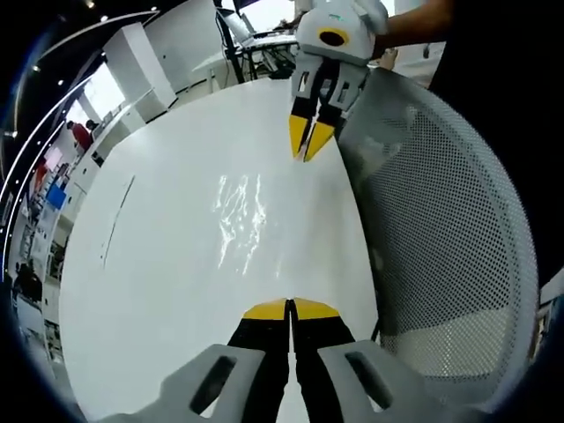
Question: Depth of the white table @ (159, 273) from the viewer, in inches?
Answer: 10.2

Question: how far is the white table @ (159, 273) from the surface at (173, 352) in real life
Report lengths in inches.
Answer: 5.5

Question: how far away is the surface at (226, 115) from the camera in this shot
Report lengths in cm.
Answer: 49.1

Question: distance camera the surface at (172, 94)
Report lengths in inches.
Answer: 122.3

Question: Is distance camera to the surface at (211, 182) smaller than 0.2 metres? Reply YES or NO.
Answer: NO.

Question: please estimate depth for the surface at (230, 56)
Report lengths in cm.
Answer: 61.3

